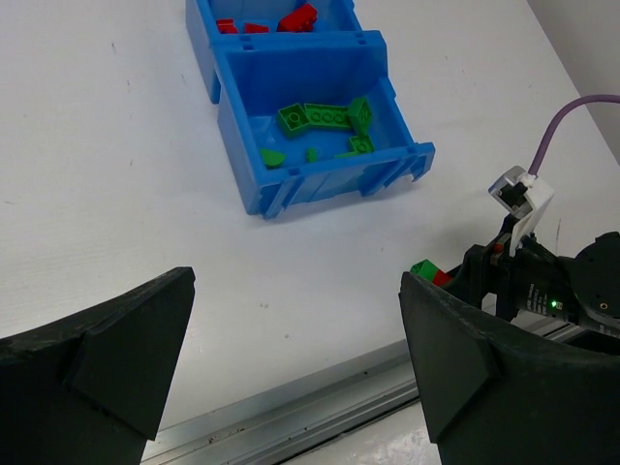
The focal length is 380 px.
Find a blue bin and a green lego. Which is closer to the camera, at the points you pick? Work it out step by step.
Blue bin: pixel (267, 75), depth ≈ 41.3 cm
Green lego: pixel (292, 118), depth ≈ 47.9 cm
Compare the depths: 41.3 < 47.9
Closer to the camera: blue bin
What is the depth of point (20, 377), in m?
0.061
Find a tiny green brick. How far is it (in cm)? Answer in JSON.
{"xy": [272, 159], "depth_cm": 42.4}
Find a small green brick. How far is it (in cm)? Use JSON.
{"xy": [325, 116], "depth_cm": 49.9}
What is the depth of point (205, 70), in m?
0.448
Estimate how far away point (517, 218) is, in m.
0.357
